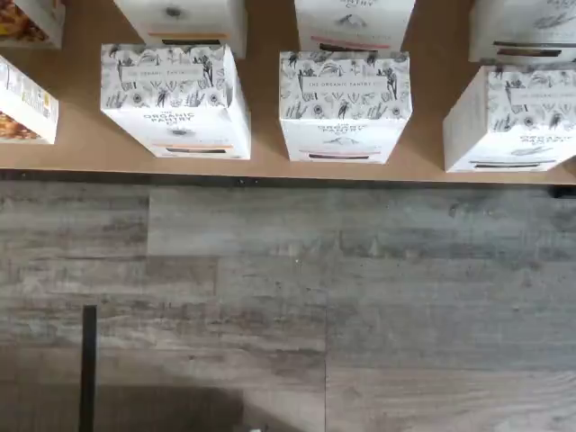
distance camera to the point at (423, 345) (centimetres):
71.2
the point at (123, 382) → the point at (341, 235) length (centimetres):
35.0
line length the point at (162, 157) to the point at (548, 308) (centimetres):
53.5
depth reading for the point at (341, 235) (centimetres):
73.8
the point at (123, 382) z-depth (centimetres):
72.3
